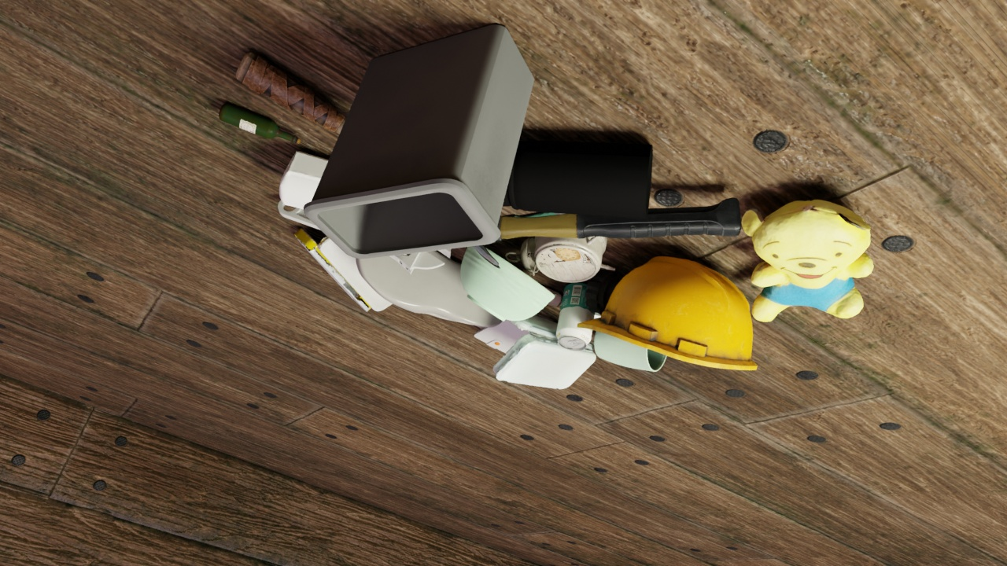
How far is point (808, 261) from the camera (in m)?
0.868
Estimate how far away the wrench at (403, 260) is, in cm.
108.4
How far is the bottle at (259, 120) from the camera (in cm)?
95.1
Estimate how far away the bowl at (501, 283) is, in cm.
106.7
